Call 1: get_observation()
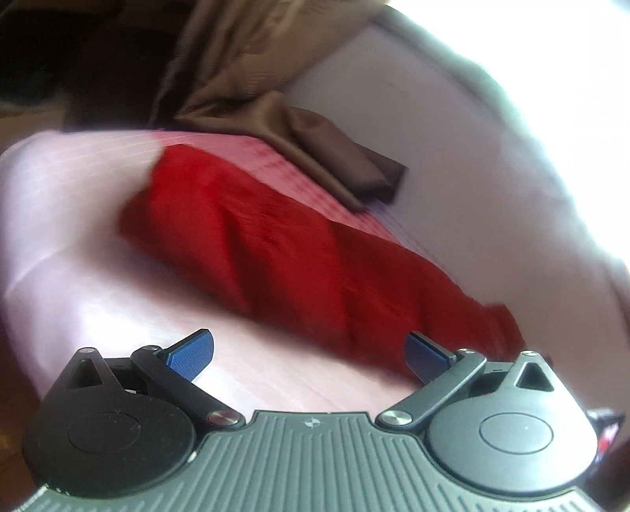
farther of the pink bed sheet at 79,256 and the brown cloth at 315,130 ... The brown cloth.
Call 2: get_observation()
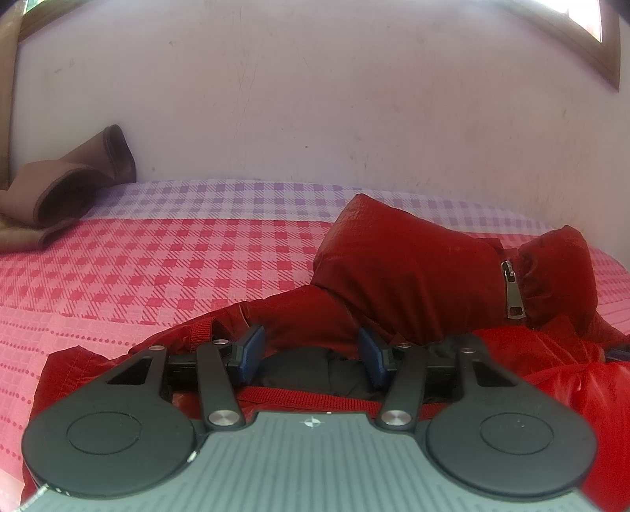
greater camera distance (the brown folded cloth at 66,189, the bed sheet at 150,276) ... The brown folded cloth.
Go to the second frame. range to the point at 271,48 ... 29.8 cm.
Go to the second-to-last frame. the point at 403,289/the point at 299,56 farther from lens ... The point at 299,56.
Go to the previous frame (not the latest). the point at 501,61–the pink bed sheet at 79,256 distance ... 83.9 cm.
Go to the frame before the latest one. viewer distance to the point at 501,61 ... 47.4 cm.
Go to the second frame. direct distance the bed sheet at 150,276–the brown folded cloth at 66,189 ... 20.4 cm.
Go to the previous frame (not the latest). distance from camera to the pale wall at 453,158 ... 57.7 cm.
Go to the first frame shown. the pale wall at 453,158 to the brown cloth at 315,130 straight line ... 31.1 cm.
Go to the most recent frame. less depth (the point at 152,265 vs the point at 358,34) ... The point at 152,265.
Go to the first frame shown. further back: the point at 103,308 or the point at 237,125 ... The point at 237,125.
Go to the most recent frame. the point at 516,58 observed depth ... 26.6 cm.
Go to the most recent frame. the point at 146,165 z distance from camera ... 38.4 cm.
